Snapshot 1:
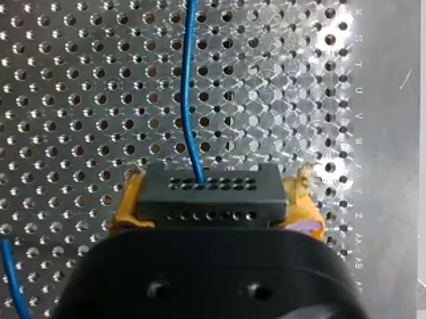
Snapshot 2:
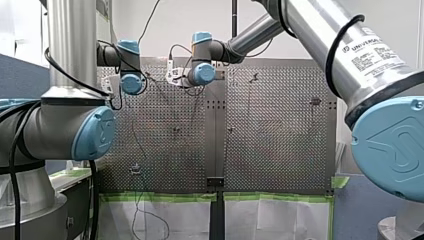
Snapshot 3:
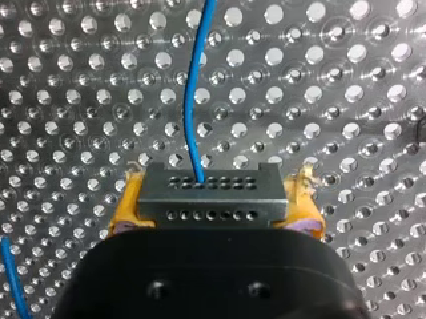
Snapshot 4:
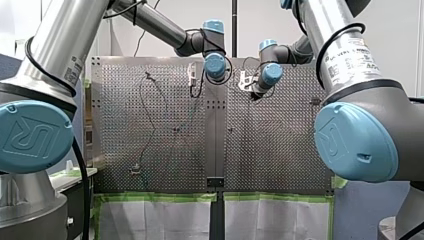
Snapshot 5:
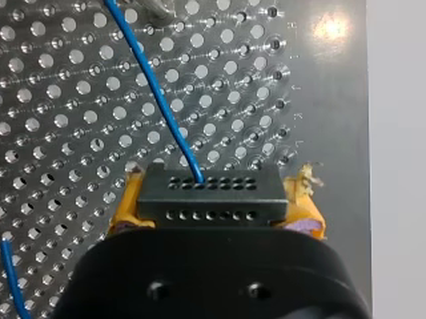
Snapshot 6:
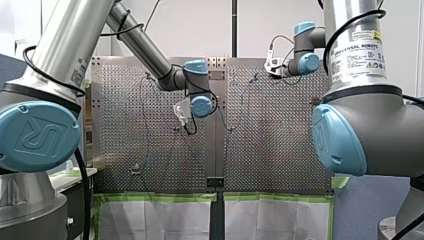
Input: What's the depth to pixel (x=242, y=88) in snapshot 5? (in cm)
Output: 27.6 cm from the camera.
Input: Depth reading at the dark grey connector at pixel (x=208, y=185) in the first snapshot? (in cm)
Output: It's roughly 11.9 cm from the lens.
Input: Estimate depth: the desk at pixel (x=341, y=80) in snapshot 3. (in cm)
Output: Depth: 20.4 cm.
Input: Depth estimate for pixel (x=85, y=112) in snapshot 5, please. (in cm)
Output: Pixel (x=85, y=112) in snapshot 5 sits about 27.5 cm away.
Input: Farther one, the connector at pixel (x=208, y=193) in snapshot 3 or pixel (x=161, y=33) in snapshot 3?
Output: Looks like pixel (x=161, y=33) in snapshot 3.
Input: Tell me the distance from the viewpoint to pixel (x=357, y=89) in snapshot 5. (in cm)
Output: Looks like 27.9 cm.
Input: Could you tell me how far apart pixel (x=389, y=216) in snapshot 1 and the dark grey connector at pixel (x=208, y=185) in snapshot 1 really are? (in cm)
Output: Around 25.5 cm.
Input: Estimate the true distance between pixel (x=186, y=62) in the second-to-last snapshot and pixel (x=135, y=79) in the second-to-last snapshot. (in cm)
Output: My estimate is 3.7 cm.
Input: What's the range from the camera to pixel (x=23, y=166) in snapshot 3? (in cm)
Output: Approximately 27.6 cm.
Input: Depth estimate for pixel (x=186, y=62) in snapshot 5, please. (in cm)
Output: Depth: 26.9 cm.
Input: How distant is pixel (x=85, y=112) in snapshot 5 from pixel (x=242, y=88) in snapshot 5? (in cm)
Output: 11.0 cm
